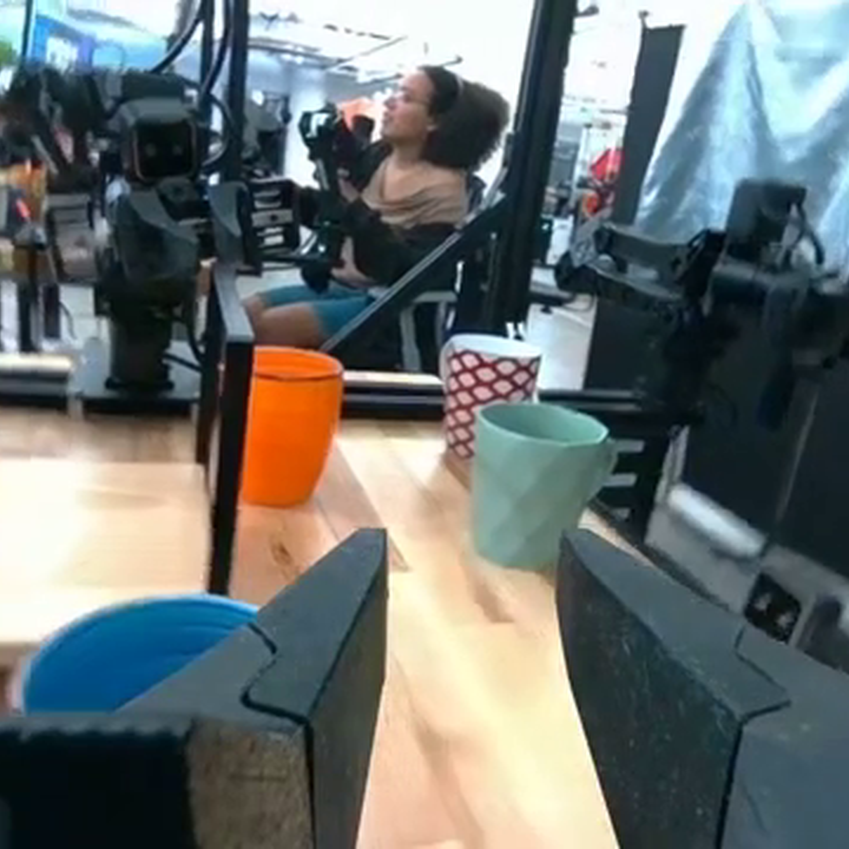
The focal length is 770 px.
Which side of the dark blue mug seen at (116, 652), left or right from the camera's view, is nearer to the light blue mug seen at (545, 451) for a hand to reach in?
Right.
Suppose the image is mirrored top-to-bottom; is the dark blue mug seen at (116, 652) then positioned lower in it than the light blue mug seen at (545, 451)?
No.
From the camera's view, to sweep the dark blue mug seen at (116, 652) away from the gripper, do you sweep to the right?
No.
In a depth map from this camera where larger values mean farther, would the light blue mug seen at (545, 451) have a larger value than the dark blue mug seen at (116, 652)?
Yes.
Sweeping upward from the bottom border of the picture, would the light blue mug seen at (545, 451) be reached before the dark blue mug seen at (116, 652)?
No.
